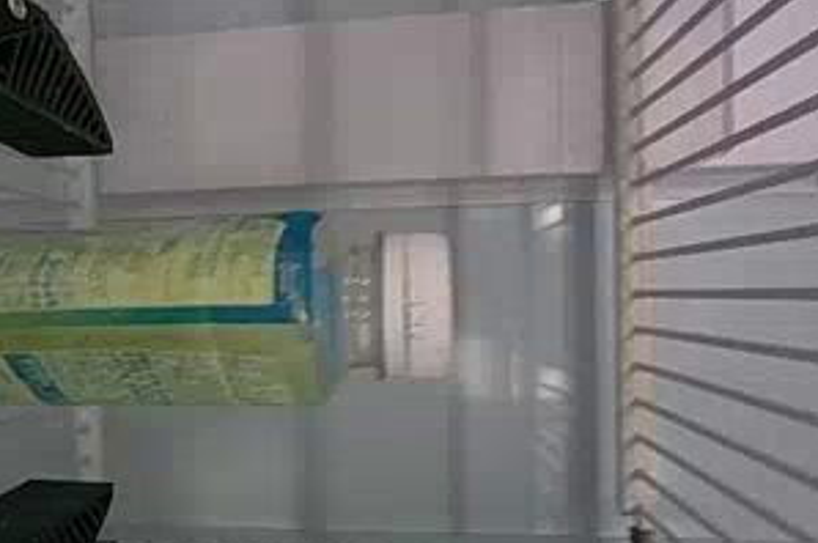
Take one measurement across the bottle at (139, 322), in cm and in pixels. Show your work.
True size ~ 5.1 cm
Endpoints: (139, 223), (139, 404)
Size in pixels = 404 - 223 = 181 px
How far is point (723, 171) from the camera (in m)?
0.289
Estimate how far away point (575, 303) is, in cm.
31.7
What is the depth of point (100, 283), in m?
0.152
